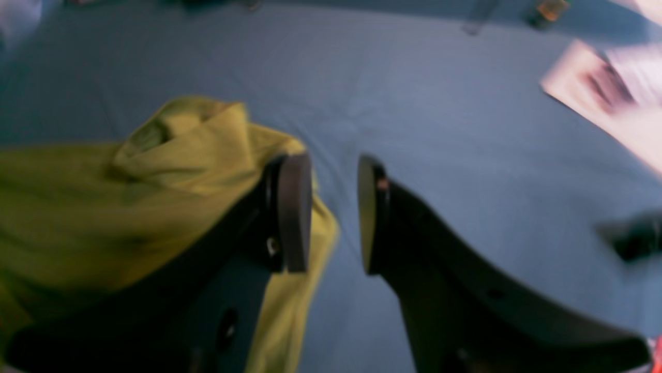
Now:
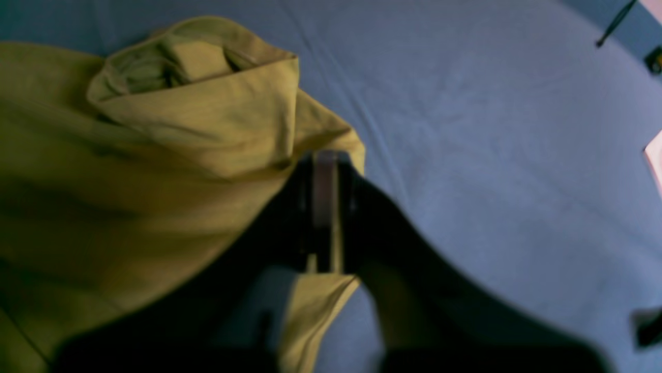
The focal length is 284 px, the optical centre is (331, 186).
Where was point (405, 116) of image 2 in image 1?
[330, 119]
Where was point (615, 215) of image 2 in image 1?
[537, 147]
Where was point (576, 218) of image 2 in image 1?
[499, 158]
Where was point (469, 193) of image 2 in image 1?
[396, 161]
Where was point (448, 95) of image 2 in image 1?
[361, 96]
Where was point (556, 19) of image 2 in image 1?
[436, 21]
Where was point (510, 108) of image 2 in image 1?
[414, 91]
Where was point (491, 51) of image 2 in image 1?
[388, 57]
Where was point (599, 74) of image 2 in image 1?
[485, 46]
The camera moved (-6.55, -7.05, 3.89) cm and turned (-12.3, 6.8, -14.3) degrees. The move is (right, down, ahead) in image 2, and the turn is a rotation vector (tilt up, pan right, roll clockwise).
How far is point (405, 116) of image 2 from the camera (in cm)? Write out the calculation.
Match in image 1: (330, 119)
Lens distortion: small
Corrected for the turn = (330, 119) rotated by (12.3, -6.8, 14.3) degrees = (321, 48)
Parallax in x = 321 - 405 = -84 px
Pixels from centre = 321 - 331 = -10 px
Depth = (focal length · move right - pixels from centre · move ahead) / parallax = (284 · (-6.55) - (-10) · 3.89) / (-84) = (-1860.2 - (-38.9)) / (-84) = -1821.3 / (-84) = 21.7 cm
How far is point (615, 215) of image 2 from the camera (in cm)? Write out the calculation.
Match in image 1: (537, 147)
Lens distortion: small
Corrected for the turn = (537, 147) rotated by (12.3, -6.8, 14.3) degrees = (506, 135)
Parallax in x = 506 - 615 = -109 px
Pixels from centre = 506 - 331 = 175 px
Depth = (focal length · move right - pixels from centre · move ahead) / parallax = (284 · (-6.55) - 175 · 3.89) / (-109) = (-1860.2 - 680.75) / (-109) = -2540.95 / (-109) = 23.3 cm
